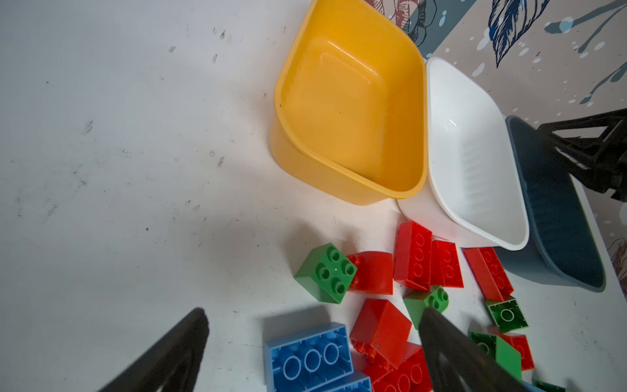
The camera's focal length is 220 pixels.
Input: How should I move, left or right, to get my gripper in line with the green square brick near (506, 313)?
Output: right
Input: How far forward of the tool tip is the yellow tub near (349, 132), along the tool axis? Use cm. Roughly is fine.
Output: approx. 22 centimetres
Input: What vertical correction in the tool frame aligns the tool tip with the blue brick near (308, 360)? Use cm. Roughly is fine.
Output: down 9 centimetres
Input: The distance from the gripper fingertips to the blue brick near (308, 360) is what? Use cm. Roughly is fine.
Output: approx. 10 centimetres
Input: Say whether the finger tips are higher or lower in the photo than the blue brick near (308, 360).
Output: higher
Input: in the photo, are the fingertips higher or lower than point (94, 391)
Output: higher
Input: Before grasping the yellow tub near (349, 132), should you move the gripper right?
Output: yep
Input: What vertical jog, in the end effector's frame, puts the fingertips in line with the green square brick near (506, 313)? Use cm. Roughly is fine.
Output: down 16 centimetres
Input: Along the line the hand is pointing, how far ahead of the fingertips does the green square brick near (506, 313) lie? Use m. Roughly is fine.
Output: approx. 0.12 metres
